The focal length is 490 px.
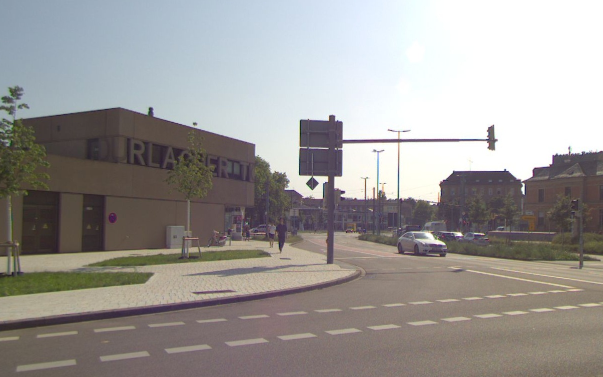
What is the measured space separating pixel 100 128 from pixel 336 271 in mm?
18832

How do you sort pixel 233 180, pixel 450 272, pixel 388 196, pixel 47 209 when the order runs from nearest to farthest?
pixel 450 272, pixel 47 209, pixel 233 180, pixel 388 196

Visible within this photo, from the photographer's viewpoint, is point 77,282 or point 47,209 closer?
point 77,282

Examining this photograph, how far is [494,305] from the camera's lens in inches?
347

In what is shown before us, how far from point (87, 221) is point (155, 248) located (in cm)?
362

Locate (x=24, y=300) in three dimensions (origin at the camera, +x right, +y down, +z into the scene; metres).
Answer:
(-5.03, 1.97, 9.38)

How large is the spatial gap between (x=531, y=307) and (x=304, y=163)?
1398cm

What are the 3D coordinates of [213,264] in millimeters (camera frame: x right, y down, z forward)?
(-3175, 2658, 18231)

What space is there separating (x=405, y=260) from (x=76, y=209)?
16.5m

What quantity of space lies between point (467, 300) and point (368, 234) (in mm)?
53518

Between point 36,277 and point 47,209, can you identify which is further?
point 47,209

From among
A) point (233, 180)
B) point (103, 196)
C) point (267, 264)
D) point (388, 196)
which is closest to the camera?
point (267, 264)

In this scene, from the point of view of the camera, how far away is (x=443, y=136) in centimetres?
2259

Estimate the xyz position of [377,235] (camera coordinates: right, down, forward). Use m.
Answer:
(9.08, 5.29, 57.79)

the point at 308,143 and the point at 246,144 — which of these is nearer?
the point at 308,143

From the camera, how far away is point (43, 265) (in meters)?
18.5

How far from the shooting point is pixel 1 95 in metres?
15.7

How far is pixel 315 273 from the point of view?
47.3ft

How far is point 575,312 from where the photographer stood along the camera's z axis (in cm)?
801

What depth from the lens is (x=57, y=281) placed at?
12.3 metres

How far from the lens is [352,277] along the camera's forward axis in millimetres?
14008

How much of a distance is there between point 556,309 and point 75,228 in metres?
23.3

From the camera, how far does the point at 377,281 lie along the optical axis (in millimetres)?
13140
